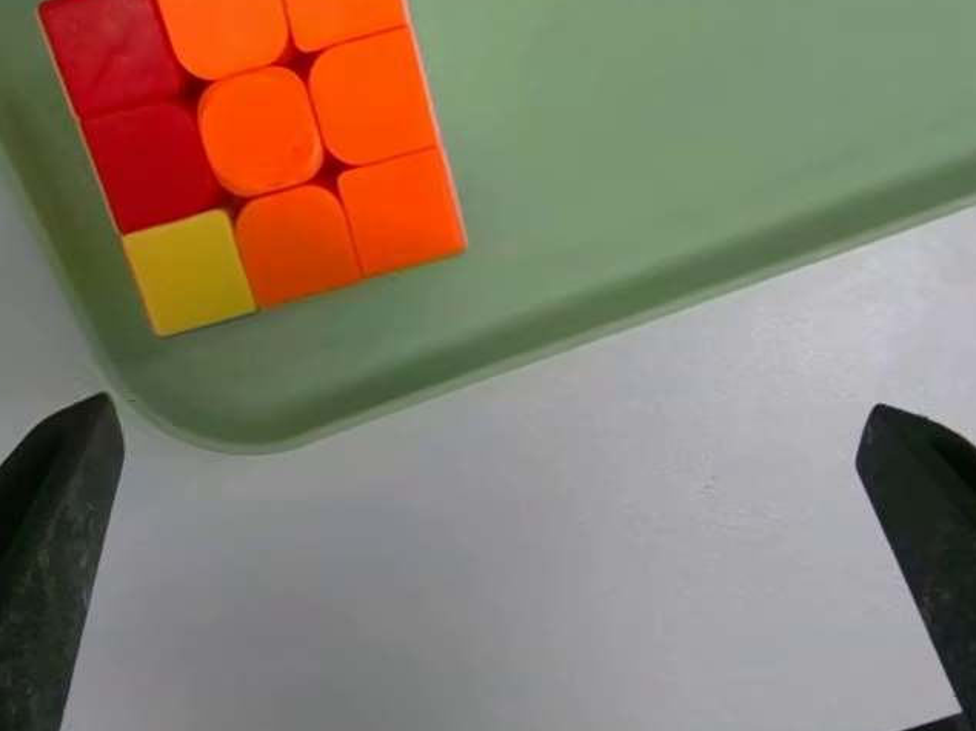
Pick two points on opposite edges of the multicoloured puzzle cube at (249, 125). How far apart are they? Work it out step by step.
True size ≈ 5.4 cm
Endpoints: (97, 171), (423, 73)
Apparent size = √((423 − 97)² + (171 − 73)²) = 340 px
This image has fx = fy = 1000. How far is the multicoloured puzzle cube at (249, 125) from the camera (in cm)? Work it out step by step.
Distance from the camera = focal length × true size ÷ apparent size = 1000 × 5.4 ÷ 340 = 15.9 cm
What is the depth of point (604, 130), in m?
0.213
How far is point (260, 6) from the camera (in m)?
0.152
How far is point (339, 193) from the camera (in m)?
0.162
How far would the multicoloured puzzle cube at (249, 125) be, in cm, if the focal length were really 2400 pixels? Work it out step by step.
Distance from the camera = focal length × true size ÷ apparent size = 2400 × 5.4 ÷ 340 = 38.1 cm
